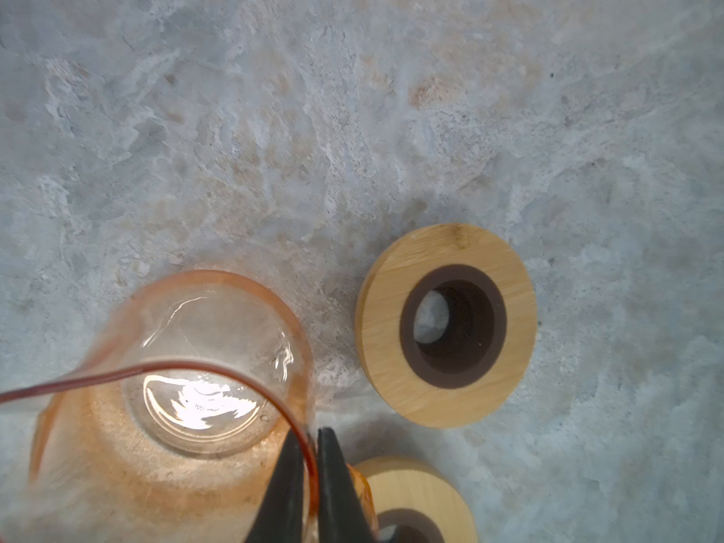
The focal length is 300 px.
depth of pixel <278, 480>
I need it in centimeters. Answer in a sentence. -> Pixel <278, 480> appears at a camera distance of 6.9 cm.
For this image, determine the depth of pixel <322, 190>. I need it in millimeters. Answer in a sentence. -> Pixel <322, 190> sits 168 mm from the camera.
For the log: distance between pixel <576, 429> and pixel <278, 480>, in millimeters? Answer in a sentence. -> Pixel <576, 429> and pixel <278, 480> sit about 240 mm from each other.
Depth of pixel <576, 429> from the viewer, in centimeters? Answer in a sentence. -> Measured from the camera, pixel <576, 429> is 23.6 cm away.
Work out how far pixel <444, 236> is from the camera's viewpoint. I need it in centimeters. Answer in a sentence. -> Looking through the camera, pixel <444, 236> is about 16.7 cm away.
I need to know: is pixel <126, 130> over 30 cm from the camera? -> No
